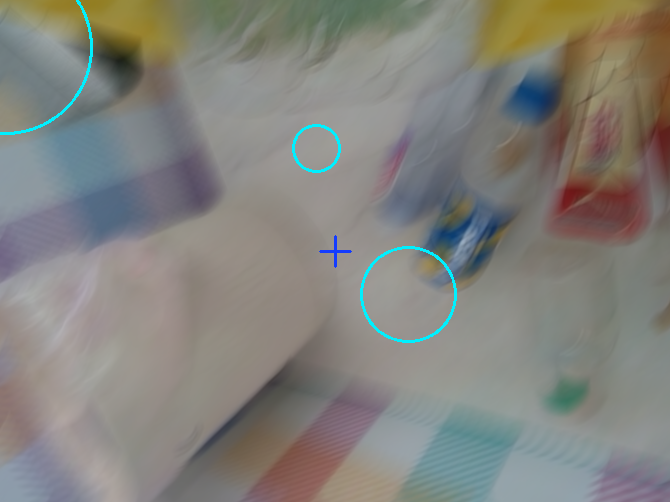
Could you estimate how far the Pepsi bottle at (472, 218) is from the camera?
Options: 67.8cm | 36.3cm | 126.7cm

36.3cm

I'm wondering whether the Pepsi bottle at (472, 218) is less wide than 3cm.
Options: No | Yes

No

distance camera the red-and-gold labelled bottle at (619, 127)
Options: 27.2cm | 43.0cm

27.2cm

